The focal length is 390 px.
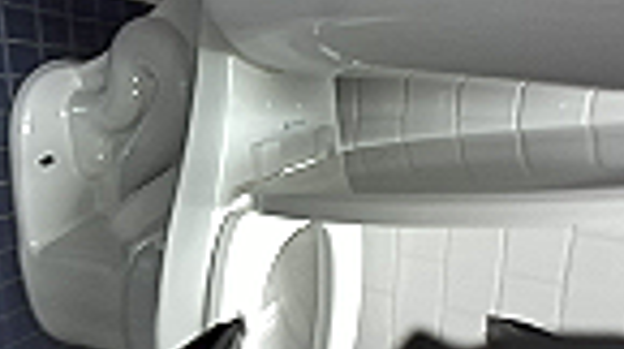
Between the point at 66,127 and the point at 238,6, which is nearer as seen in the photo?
the point at 238,6

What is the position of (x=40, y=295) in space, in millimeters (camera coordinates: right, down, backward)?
(-408, 182, -548)

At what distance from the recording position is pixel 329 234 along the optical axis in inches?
20.15

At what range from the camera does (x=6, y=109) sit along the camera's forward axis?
51.2 centimetres

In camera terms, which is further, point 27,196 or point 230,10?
point 27,196

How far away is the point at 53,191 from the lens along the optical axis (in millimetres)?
553

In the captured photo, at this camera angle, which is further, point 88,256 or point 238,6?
point 88,256

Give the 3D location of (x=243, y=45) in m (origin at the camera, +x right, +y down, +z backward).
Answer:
(-0.056, -0.105, -0.313)

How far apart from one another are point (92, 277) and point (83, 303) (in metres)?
0.051

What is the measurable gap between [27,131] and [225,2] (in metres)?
0.419

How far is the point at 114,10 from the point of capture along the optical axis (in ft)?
2.123

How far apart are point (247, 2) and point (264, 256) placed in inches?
8.86

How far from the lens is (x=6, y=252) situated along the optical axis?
1.749 ft

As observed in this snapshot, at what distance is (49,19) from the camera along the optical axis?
55.5 cm

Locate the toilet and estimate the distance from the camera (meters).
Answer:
(88, 187), 0.596 meters

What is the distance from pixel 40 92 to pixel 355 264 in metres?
0.520

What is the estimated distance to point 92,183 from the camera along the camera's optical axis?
1.955 ft

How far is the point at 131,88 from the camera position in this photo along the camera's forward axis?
47.9 cm
